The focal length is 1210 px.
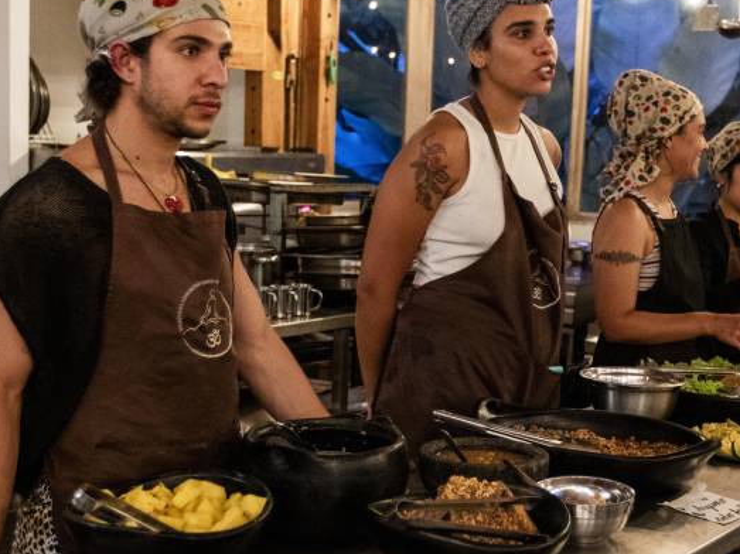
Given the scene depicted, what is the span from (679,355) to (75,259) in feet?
6.63

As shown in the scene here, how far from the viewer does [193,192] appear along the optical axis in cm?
232

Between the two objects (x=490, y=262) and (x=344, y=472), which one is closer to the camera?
(x=344, y=472)

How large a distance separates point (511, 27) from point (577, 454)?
3.74ft

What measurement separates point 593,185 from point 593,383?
6.88 meters

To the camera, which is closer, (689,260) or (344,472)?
(344,472)

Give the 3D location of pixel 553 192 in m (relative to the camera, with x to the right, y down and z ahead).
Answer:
(0.45, -0.21, 2.98)

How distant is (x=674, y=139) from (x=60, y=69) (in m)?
4.80

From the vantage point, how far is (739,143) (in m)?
4.07

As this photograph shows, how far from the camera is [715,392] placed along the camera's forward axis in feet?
9.37

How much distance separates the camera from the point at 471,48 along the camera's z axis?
2929 millimetres

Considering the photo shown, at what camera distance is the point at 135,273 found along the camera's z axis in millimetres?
2091

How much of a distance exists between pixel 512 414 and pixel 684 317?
3.58 ft

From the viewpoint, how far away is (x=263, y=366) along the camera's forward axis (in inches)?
94.6

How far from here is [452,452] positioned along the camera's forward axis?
207 cm

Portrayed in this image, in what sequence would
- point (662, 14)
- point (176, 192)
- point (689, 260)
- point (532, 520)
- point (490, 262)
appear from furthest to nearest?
point (662, 14), point (689, 260), point (490, 262), point (176, 192), point (532, 520)

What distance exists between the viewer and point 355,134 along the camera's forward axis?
34.4 ft

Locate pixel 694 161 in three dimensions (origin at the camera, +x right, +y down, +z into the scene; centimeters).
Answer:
(97, -35, 362)

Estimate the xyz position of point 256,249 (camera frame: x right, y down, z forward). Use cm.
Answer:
(-47, -11, 504)

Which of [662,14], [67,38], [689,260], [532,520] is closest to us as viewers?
[532,520]

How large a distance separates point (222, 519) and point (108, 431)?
1.59 feet

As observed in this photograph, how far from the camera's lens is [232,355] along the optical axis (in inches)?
88.9

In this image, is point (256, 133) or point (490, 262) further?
point (256, 133)
